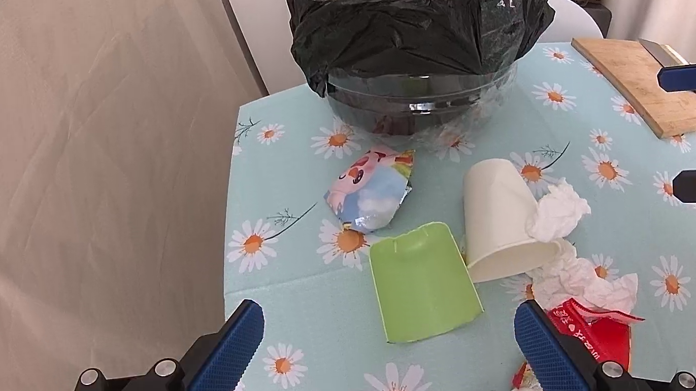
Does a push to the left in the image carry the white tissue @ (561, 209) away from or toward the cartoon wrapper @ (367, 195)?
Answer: toward
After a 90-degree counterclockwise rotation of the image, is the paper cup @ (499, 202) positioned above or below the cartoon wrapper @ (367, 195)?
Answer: above
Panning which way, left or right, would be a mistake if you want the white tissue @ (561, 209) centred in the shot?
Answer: left
